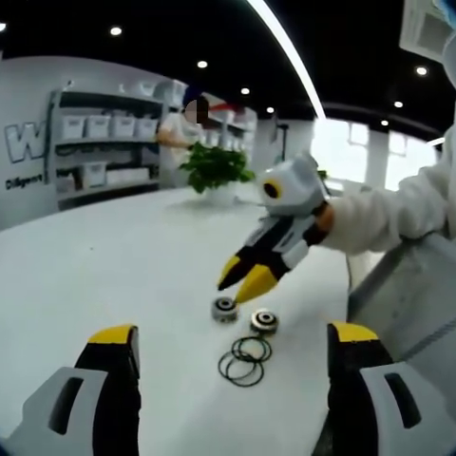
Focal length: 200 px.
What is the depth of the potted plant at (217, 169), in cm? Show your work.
Real size ≈ 24.1 cm
Edge pixels: (201, 193), (231, 151)
Apparent size = sqrt((231 - 201)^2 + (193 - 151)^2) = 52 px
Depth = focal length * real size / apparent size = 200 * 24.1 / 52 = 92.7 cm
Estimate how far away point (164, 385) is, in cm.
16.9
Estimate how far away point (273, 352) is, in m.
0.23
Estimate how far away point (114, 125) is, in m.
1.73
